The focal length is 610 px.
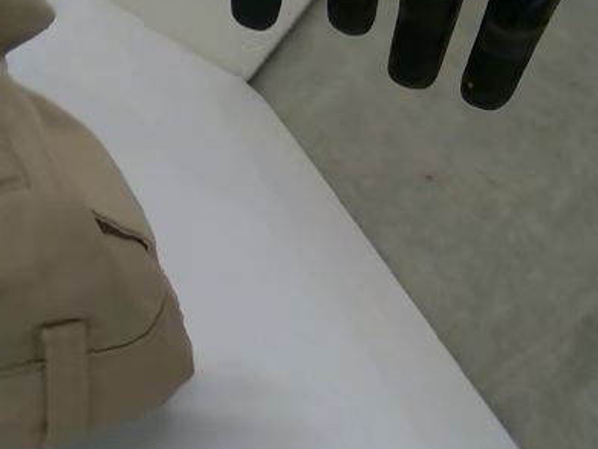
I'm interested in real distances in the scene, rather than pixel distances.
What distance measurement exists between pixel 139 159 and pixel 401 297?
32.7 centimetres

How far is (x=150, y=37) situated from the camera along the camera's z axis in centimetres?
73.9

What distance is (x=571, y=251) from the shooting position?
577mm

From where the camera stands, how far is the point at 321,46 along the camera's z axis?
0.866m

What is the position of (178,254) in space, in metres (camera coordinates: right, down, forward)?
(-0.078, 0.019, 0.382)

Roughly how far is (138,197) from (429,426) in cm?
27.3

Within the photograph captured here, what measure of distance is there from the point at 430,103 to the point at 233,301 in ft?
1.408

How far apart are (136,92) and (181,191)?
149mm

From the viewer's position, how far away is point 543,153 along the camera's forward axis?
0.619m

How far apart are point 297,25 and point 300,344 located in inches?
24.60

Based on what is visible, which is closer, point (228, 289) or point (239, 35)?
point (228, 289)

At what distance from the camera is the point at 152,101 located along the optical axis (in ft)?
1.842

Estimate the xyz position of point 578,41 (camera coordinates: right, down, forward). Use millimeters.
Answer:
(274, -180, 627)

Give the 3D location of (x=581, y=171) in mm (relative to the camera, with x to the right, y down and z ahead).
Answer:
(262, -49, 590)

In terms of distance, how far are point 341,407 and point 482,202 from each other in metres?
0.335

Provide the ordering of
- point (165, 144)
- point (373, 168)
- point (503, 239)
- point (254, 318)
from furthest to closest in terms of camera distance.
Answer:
point (373, 168), point (503, 239), point (165, 144), point (254, 318)

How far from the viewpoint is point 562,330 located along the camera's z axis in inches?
22.17

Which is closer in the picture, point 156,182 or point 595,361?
point 156,182

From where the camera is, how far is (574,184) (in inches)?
23.32

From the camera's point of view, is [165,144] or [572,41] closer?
[165,144]

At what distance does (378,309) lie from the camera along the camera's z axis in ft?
1.871

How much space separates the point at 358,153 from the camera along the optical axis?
0.770 m

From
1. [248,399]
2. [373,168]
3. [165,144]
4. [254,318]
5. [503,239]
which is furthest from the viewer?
[373,168]
